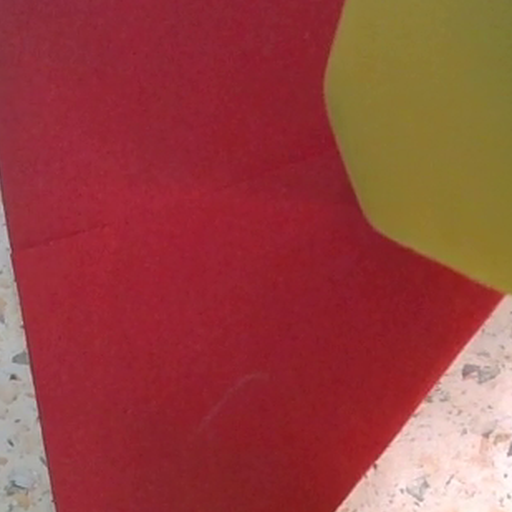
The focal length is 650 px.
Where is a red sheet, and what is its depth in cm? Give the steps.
Pixel: (234, 343)
Edges: (28, 337), (440, 267)
Apparent size = √((440 - 28)² + (337 - 267)²) = 418 px
Physical size ≈ 7.1 cm
Depth = focal length · physical size / apparent size = 650 · 7.1 / 418 = 11.0 cm
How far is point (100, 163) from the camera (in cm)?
10.9
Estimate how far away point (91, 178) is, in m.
0.11
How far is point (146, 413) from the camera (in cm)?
10.9
